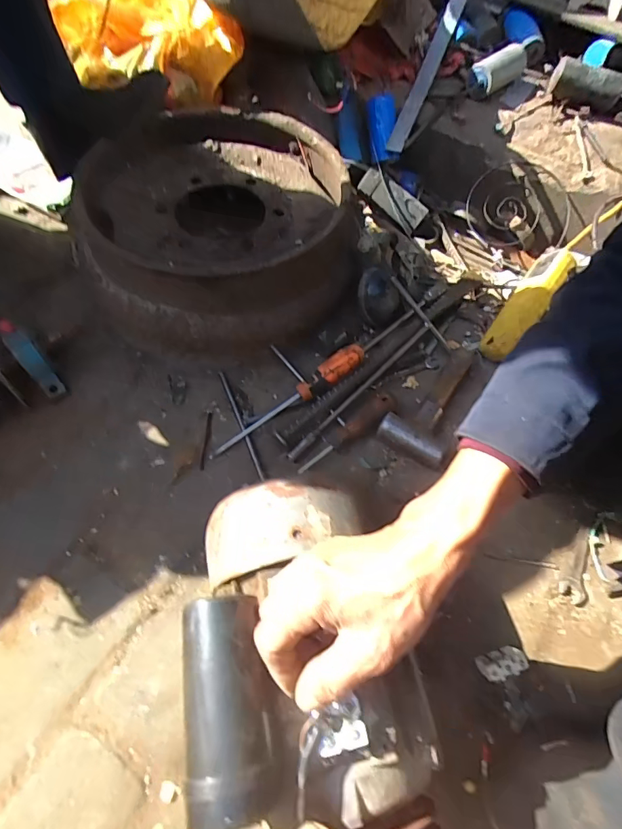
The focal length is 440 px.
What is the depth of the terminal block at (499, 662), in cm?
46.4
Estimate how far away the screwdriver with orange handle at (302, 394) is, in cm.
59.8
